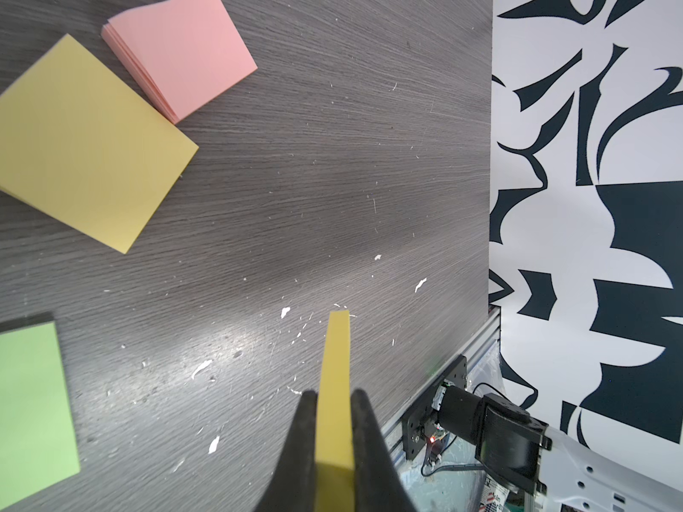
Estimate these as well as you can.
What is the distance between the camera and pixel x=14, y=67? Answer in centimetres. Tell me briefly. Close to 12.4 cm.
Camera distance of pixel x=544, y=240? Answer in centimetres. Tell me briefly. 62.0 cm, roughly.
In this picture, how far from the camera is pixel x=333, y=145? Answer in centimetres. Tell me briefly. Looks like 27.3 cm.
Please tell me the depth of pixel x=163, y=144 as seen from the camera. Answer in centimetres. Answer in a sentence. The camera is 16.2 cm from pixel x=163, y=144.
